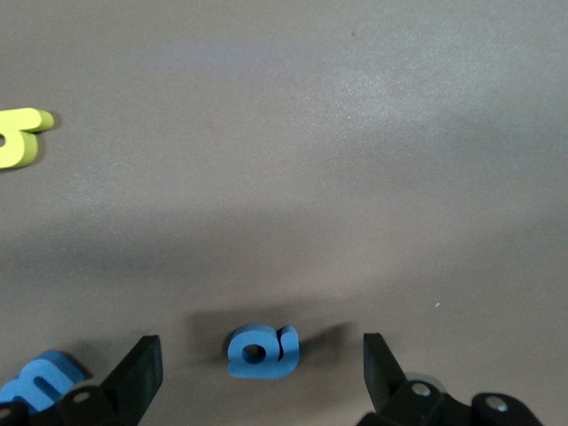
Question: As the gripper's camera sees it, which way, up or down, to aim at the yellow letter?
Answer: The gripper should go up.

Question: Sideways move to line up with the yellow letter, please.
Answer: About 103 mm to the left, I think.

